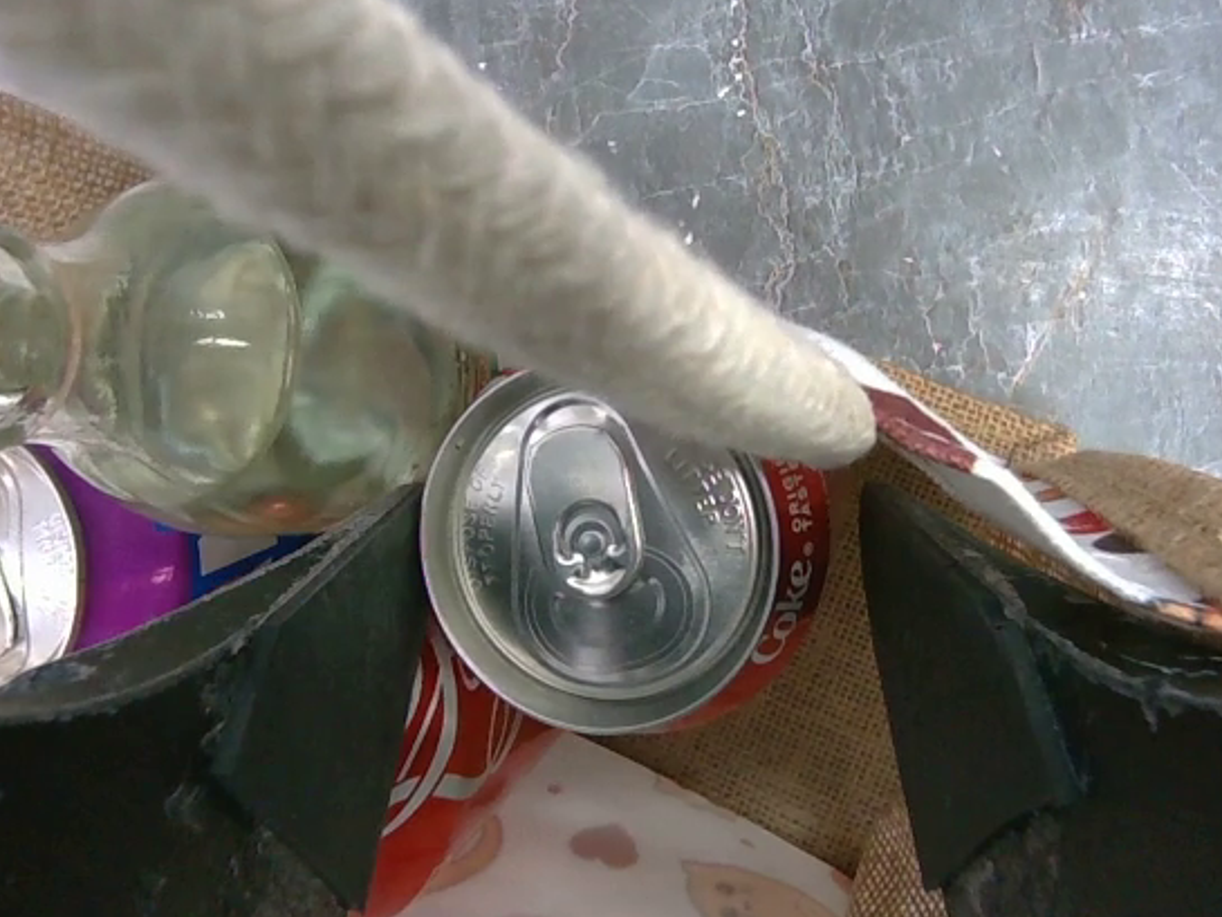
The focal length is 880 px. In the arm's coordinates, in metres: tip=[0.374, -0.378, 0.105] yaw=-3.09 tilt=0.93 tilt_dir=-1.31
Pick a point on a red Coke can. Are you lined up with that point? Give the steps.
Red Coke can: pixel (602, 568)
Where the gripper would land, going straight down: (645, 499)
Offset right in the picture ≈ 0.001 m
Offset up in the picture ≈ -0.007 m
Picture right, in the arm's axes = (cos(yaw), sin(yaw)) = (cos(-3.09), sin(-3.09)) = (-0.999, -0.052)
Picture up, in the arm's axes = (-sin(yaw), cos(yaw)) = (0.052, -0.999)
Move = offset right × picture right + offset up × picture up = 0.001 × (-0.999, -0.052) + (-0.007) × (0.052, -0.999) = (-0.001, 0.007) m
Goal = tip + move = (0.374, -0.378) + (-0.001, 0.007) = (0.373, -0.371) m
Length of the move = √((-0.001)² + 0.007²) = 0.007 m
Lined up (within 0.02 m)? 0.007 < 0.02, so yes
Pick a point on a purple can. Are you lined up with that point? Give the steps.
Purple can: pixel (19, 568)
Where the gripper would land, going straight down: (645, 499)
Offset right in the picture ≈ -0.106 m
Offset up in the picture ≈ -0.011 m
Picture right, in the arm's axes = (cos(yaw), sin(yaw)) = (cos(-3.09), sin(-3.09)) = (-0.999, -0.052)
Picture up, in the arm's axes = (-sin(yaw), cos(yaw)) = (0.052, -0.999)
Move = offset right × picture right + offset up × picture up = -0.106 × (-0.999, -0.052) + (-0.011) × (0.052, -0.999) = (0.105, 0.017) m
Goal = tip + move = (0.374, -0.378) + (0.105, 0.017) = (0.479, -0.361) m
Length of the move = √(0.105² + 0.017²) = 0.106 m
Lined up (within 0.02 m)? 0.106 ≥ 0.02, so no
